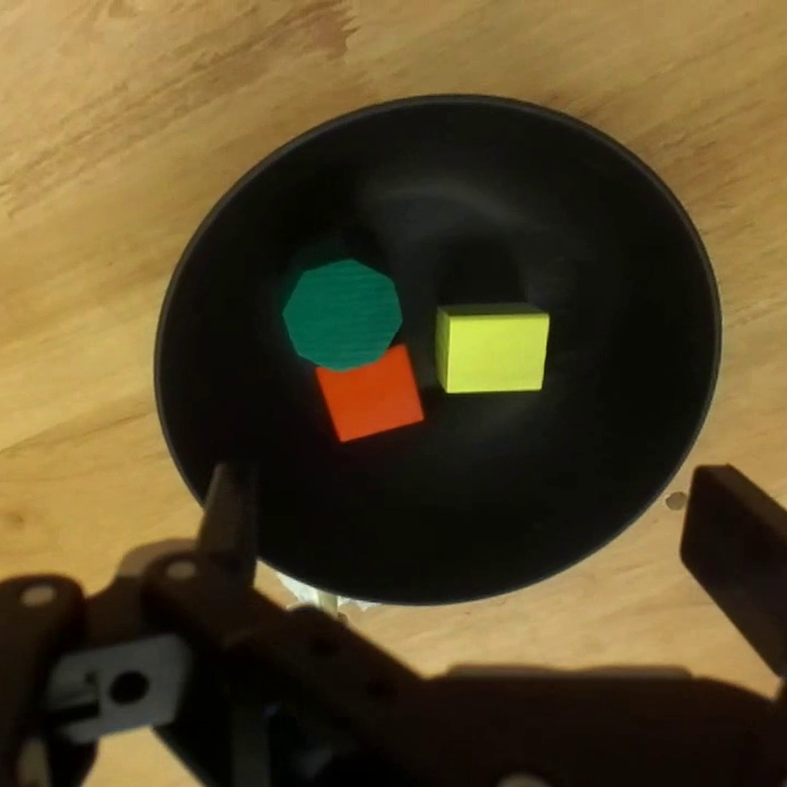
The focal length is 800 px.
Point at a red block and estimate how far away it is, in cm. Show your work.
Location: (372, 396)
Opposite edges: (327, 407), (415, 380)
Size in the image = √((415 - 327)² + (407 - 380)²) = 92 px
True size ≈ 3.3 cm
Depth = focal length · true size / size in the image = 800 · 3.3 / 92 = 28.7 cm
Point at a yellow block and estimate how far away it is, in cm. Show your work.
Location: (493, 352)
Opposite edges: (436, 349), (547, 349)
Size in the image = 547 - 436 = 111 px
True size ≈ 3.8 cm
Depth = focal length · true size / size in the image = 800 · 3.8 / 111 = 27.4 cm
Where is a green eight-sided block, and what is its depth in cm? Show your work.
Location: (343, 315)
Opposite edges: (286, 329), (398, 300)
Size in the image = √((398 - 286)² + (329 - 300)²) = 116 px
True size ≈ 3.8 cm
Depth = focal length · true size / size in the image = 800 · 3.8 / 116 = 26.2 cm
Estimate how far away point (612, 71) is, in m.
0.263
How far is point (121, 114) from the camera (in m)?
0.269
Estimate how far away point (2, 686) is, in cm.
9.1
